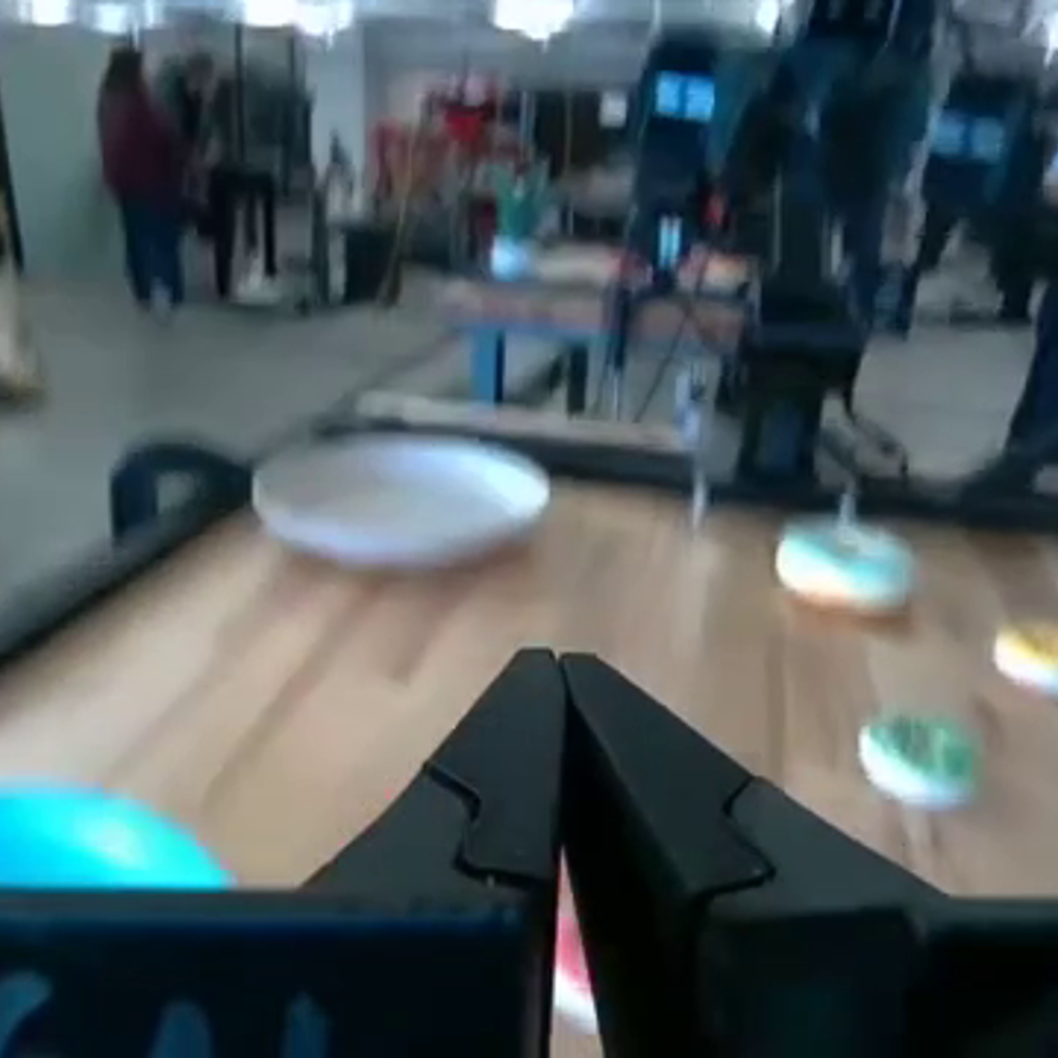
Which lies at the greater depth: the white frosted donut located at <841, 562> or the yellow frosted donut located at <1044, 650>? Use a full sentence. Out of the white frosted donut located at <841, 562> and the yellow frosted donut located at <1044, 650>, the one further from the camera is the white frosted donut.
